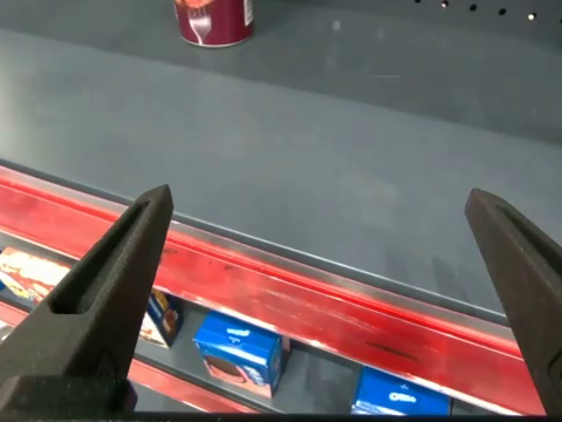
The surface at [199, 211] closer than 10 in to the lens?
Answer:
yes
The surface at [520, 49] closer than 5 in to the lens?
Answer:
no
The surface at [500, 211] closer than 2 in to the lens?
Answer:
no
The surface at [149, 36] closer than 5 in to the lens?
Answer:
no
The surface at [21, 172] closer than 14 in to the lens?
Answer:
yes
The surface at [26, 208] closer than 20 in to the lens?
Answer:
yes
